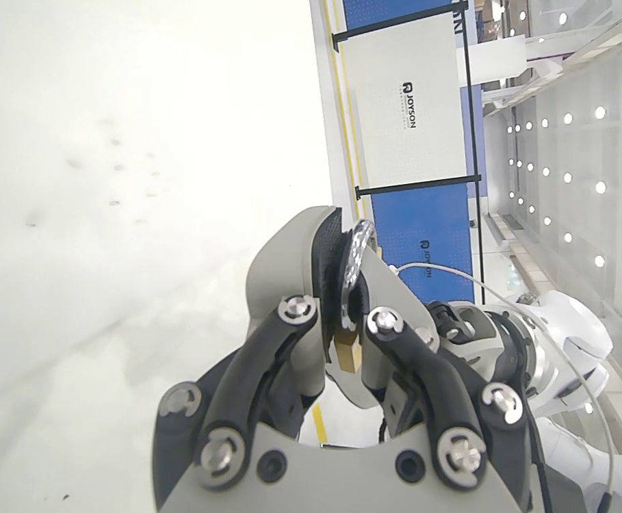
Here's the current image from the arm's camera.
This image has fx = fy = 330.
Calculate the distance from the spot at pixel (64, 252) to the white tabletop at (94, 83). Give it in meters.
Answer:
0.11
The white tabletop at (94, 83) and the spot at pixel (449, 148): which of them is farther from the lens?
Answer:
spot at pixel (449, 148)
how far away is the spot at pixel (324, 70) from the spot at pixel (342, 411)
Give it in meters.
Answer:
2.99
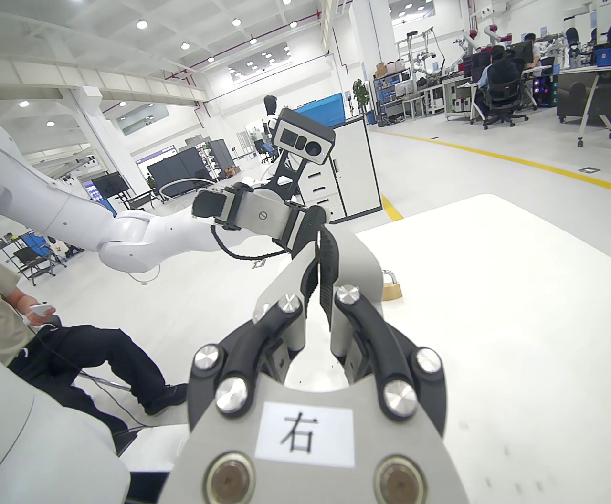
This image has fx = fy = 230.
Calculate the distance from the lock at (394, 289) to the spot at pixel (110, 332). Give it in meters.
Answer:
1.30
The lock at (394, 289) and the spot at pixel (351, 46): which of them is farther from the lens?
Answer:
spot at pixel (351, 46)
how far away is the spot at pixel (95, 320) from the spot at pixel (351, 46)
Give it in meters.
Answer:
7.88
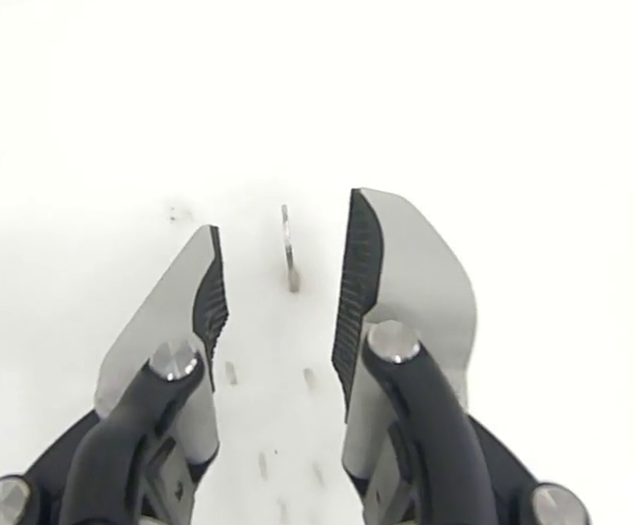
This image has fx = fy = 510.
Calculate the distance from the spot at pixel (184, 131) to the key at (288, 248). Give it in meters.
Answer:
0.05
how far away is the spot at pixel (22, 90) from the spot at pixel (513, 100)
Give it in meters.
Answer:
0.16
